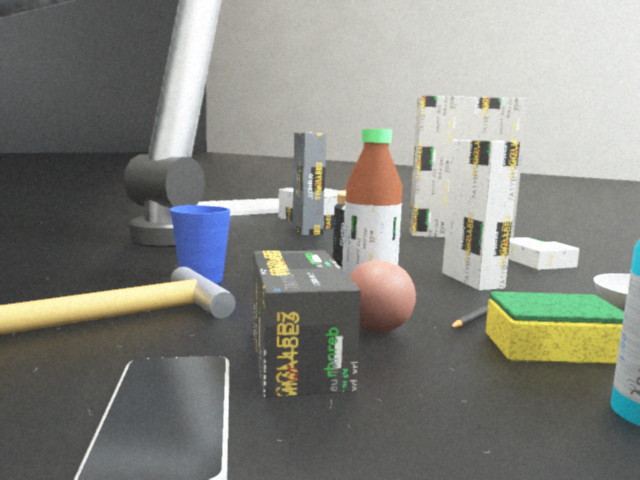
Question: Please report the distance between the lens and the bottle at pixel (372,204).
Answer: Roughly 20.6 in.

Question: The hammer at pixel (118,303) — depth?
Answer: It's about 19.5 in away.

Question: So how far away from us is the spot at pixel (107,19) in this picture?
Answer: It's about 151.3 in away.

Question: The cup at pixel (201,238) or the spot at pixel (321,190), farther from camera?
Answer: It's the spot at pixel (321,190).

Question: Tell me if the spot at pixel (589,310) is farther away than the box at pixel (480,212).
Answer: no

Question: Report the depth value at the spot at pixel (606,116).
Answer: I'd estimate 108.8 in.

